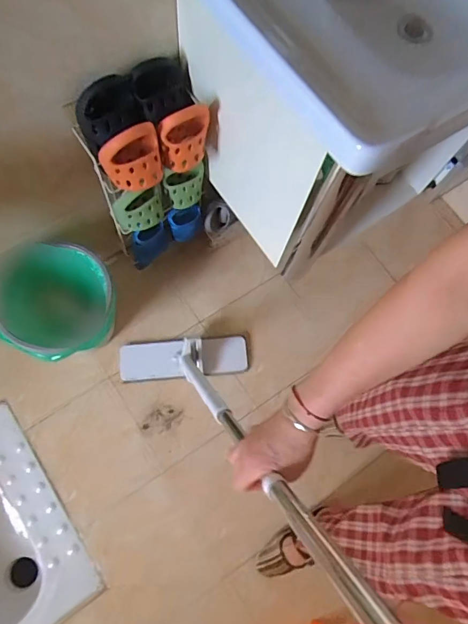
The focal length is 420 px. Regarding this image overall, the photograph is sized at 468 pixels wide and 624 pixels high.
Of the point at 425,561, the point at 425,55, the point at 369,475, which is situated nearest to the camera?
the point at 425,561

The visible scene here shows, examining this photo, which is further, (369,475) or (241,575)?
(369,475)

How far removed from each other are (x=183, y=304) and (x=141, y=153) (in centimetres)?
53.7

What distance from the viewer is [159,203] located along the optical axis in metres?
0.948

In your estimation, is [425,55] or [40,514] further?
[40,514]

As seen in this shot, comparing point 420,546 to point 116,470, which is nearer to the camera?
point 420,546

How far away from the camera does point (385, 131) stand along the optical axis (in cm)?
50.9

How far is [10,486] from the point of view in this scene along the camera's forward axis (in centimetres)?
107.0

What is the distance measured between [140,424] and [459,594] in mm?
804

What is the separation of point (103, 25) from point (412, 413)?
77.8 centimetres

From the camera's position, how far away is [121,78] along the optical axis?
2.389ft

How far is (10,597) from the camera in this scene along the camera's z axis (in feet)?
3.574

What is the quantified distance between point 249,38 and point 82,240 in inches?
28.82

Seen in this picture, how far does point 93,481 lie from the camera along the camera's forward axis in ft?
3.544

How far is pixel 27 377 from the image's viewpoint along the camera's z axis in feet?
3.745

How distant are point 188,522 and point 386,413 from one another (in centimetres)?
65.9

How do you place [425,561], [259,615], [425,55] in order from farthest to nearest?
[259,615] > [425,55] > [425,561]

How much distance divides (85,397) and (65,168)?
587 mm

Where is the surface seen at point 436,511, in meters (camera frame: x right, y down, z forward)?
(0.301, 0.297, 0.623)

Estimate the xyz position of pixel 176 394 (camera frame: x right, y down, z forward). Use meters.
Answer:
(-0.158, 0.228, 1.161)

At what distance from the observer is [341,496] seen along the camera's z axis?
1.122 meters

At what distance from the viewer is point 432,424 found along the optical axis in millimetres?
531

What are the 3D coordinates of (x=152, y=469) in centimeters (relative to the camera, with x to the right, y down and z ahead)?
(-21.3, 41.3, 109.9)
